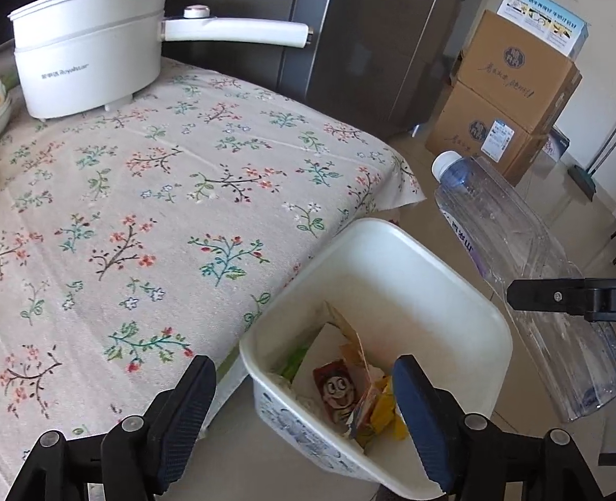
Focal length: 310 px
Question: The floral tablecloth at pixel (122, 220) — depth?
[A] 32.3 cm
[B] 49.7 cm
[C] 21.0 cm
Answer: [C] 21.0 cm

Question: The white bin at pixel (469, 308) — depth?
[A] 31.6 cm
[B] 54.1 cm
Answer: [A] 31.6 cm

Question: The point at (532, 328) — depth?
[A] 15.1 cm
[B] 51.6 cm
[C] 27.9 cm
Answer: [A] 15.1 cm

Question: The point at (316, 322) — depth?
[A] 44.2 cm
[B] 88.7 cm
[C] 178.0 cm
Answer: [A] 44.2 cm

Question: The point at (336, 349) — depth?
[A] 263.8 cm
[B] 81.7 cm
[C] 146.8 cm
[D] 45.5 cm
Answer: [D] 45.5 cm

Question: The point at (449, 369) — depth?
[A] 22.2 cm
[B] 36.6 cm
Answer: [B] 36.6 cm

